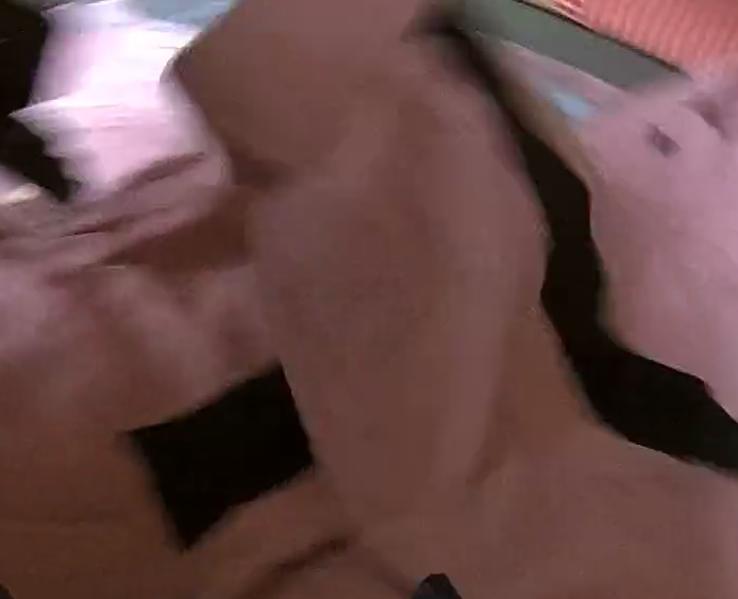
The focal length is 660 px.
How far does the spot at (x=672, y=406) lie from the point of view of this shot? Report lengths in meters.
0.272 meters
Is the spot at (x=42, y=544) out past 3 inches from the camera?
yes
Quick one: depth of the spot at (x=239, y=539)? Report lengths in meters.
0.190 meters
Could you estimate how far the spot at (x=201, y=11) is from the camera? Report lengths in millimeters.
711 millimeters
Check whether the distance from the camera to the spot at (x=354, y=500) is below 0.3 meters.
yes
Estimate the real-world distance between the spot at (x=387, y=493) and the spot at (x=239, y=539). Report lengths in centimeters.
5.4 centimeters
